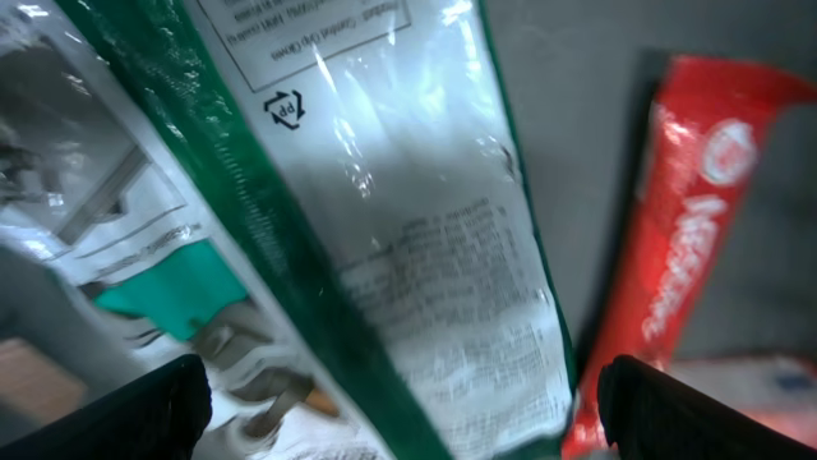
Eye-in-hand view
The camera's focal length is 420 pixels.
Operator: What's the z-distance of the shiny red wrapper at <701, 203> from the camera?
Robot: 4.5 in
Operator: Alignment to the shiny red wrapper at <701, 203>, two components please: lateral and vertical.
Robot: 3.2 in to the right; 1.1 in up
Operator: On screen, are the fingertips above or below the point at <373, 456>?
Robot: above
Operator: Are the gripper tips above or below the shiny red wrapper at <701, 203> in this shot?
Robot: below
